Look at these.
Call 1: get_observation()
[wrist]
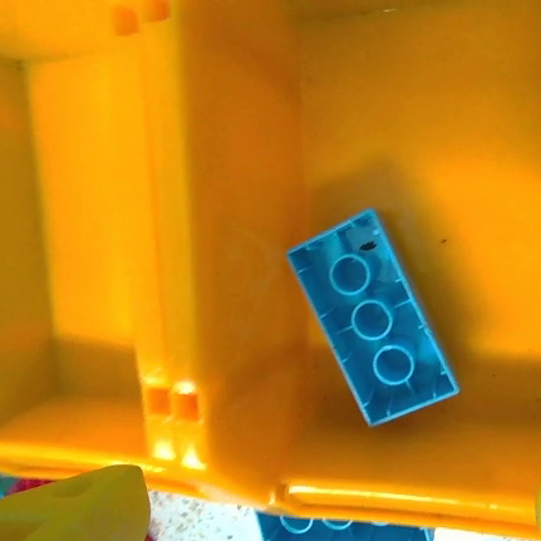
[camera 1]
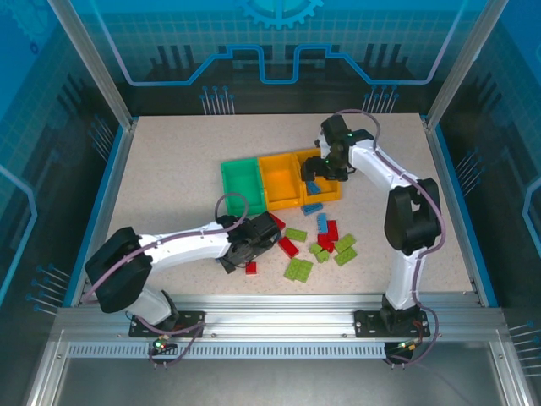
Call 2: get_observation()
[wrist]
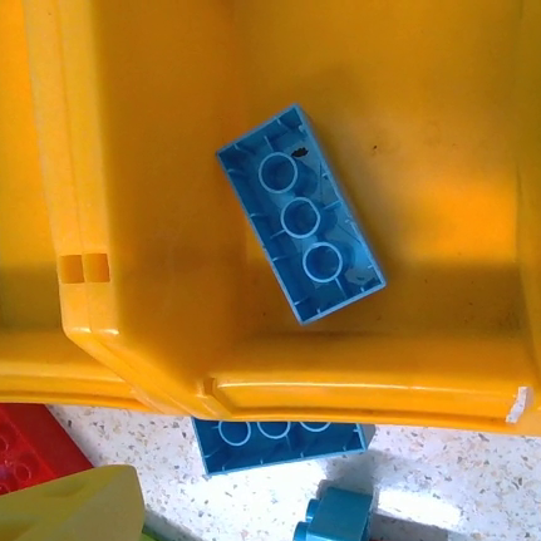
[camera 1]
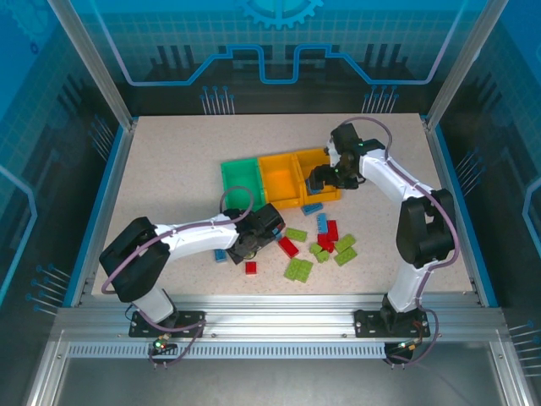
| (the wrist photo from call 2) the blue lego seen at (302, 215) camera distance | 16 cm. |
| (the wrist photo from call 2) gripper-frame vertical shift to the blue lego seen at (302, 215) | Up: 3 cm. |
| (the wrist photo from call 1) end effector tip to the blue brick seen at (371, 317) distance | 7 cm. |
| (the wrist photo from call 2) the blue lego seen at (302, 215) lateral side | Left. |
